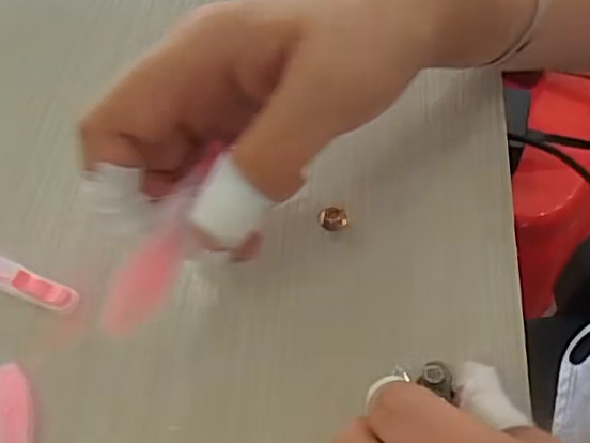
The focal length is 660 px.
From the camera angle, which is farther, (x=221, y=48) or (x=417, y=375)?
(x=417, y=375)

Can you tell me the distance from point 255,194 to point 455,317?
0.108 meters

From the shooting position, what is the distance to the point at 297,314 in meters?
0.254

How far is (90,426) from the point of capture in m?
0.241

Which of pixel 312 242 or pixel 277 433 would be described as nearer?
pixel 277 433

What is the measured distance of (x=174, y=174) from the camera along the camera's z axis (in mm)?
212

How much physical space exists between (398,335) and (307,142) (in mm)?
97

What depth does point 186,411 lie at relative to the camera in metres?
0.240

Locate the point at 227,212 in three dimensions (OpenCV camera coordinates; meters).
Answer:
(-0.019, -0.003, 0.187)

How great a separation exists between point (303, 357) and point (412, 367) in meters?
0.041

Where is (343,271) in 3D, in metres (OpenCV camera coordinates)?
(0.020, 0.020, 0.266)

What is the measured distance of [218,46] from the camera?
0.597 feet

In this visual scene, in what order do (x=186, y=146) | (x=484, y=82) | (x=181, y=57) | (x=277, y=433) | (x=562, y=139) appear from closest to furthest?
(x=181, y=57) < (x=186, y=146) < (x=277, y=433) < (x=484, y=82) < (x=562, y=139)

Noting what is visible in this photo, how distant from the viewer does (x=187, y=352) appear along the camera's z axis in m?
0.247

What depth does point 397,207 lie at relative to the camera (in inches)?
11.12

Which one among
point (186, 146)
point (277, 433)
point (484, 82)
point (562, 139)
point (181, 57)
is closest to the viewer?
point (181, 57)

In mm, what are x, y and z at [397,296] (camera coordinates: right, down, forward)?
(40, 30, 259)

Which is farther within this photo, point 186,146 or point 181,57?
point 186,146

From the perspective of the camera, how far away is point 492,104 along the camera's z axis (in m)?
0.302

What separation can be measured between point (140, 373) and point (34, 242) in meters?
0.082

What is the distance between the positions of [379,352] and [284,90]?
0.113m

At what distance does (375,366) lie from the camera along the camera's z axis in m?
0.246

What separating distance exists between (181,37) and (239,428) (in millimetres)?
136
